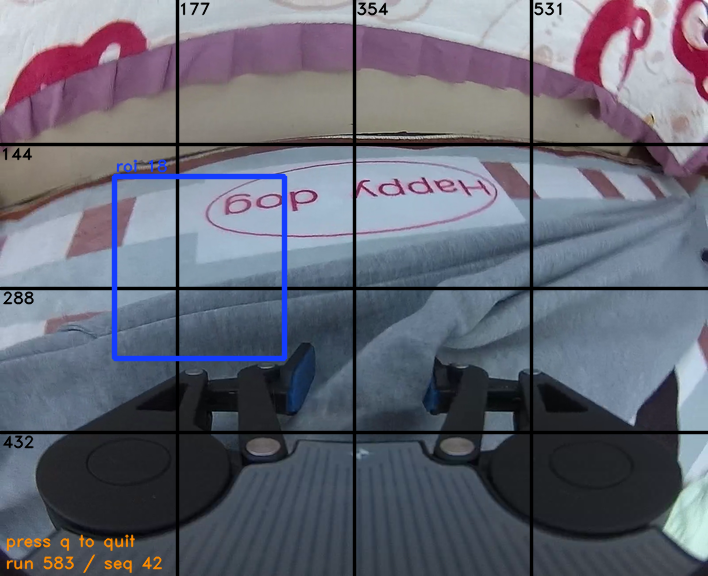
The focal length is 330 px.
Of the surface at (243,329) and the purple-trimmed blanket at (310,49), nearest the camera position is the surface at (243,329).
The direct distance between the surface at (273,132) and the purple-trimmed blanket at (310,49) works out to 0.095 meters.
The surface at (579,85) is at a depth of 0.295 meters.
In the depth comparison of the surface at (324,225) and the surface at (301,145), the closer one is the surface at (324,225).
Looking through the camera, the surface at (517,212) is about 0.285 meters away.
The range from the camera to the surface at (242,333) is 0.154 meters.
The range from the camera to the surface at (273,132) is 0.308 meters.
